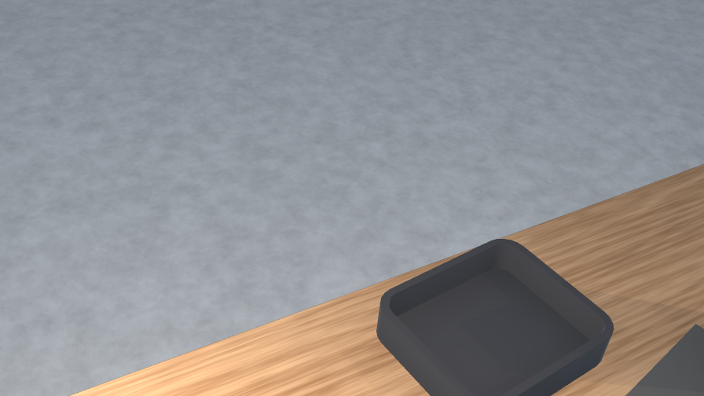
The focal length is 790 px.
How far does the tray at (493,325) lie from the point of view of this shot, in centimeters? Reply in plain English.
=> The camera's distance to the tray at (493,325) comes out to 66 centimetres.
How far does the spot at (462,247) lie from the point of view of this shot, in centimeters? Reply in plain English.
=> The camera's distance to the spot at (462,247) comes out to 213 centimetres.
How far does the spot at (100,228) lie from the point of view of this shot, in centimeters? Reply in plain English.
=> The camera's distance to the spot at (100,228) comes out to 209 centimetres.
